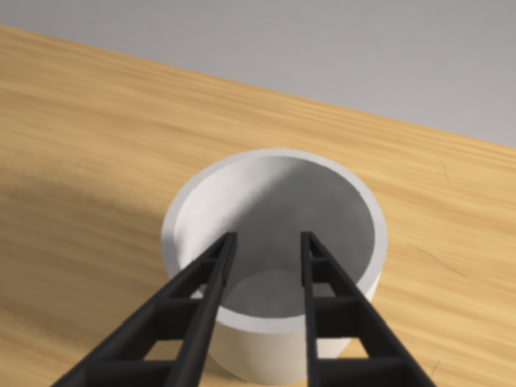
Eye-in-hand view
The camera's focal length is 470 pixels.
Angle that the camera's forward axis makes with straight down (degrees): 41
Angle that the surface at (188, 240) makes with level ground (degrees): 88
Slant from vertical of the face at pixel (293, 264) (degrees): 18
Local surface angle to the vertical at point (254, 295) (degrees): 90
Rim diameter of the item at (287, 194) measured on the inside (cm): 8
